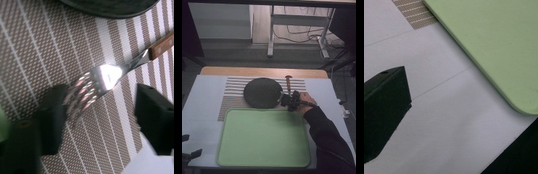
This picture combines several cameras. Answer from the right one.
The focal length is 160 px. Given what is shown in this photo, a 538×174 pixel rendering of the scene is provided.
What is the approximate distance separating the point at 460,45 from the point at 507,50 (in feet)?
0.24

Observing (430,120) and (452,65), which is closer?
(430,120)

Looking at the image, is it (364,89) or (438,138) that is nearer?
(364,89)

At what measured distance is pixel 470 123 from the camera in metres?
0.18

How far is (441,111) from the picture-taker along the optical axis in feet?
0.60

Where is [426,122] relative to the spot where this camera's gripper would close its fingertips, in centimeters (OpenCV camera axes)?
(-4.8, 4.3, 7.1)

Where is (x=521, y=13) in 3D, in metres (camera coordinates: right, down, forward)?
(0.130, -0.138, 0.276)

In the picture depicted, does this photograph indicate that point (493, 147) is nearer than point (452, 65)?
Yes

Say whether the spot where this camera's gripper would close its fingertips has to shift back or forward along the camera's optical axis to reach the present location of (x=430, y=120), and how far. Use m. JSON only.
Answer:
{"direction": "forward", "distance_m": 0.072}

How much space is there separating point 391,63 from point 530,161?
0.20m

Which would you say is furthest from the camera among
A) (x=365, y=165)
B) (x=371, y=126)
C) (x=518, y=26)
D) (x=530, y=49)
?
(x=518, y=26)

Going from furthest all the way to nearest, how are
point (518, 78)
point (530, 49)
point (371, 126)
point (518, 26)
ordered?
1. point (518, 26)
2. point (530, 49)
3. point (518, 78)
4. point (371, 126)

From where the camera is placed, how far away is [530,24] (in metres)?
0.27

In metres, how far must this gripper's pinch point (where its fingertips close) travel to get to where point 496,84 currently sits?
0.10

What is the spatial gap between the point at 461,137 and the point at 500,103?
0.217 feet

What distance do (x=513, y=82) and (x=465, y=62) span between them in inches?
2.84

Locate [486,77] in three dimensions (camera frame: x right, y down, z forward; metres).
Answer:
(0.048, -0.012, 0.211)

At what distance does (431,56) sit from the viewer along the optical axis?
0.709 feet

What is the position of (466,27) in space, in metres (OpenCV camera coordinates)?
(0.025, -0.093, 0.244)

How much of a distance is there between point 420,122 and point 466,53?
0.363ft

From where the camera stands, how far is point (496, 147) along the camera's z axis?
170mm

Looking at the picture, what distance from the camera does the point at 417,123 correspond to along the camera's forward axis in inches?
6.88

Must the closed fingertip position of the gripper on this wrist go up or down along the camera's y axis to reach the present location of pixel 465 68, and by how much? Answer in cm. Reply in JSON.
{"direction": "up", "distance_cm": 2.1}

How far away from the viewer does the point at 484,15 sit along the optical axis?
0.26m

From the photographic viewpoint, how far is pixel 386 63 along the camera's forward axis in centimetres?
20.5

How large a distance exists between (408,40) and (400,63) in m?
0.04

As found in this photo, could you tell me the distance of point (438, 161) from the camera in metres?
0.16
